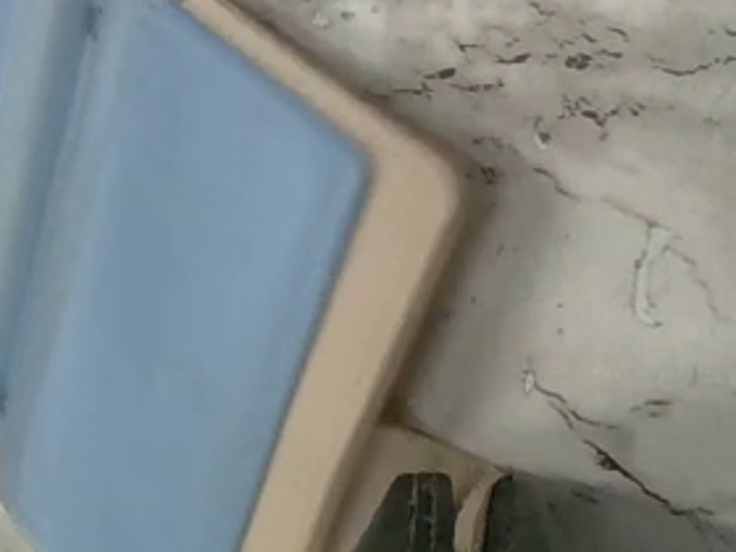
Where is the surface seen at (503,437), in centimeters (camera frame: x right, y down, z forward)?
(1.8, 2.1, 15.0)

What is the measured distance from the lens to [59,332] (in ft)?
0.64

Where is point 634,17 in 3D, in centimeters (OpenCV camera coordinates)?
(3.1, -3.0, 13.2)

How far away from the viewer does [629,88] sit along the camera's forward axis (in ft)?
0.44

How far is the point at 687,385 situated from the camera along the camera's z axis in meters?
0.13

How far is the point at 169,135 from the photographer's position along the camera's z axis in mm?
171

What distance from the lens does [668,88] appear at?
130 mm

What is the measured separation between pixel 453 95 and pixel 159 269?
0.05m

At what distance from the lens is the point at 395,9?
0.505 feet

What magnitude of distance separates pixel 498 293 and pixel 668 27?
4.0cm

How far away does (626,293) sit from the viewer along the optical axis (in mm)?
136

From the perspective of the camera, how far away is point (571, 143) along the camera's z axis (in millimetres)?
139

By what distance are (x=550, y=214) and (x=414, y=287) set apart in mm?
20

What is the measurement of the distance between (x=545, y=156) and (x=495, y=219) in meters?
0.01

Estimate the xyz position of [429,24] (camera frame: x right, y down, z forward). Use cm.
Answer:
(0.9, -3.2, 15.1)

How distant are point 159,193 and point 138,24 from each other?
25 millimetres

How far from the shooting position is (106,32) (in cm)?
18.0
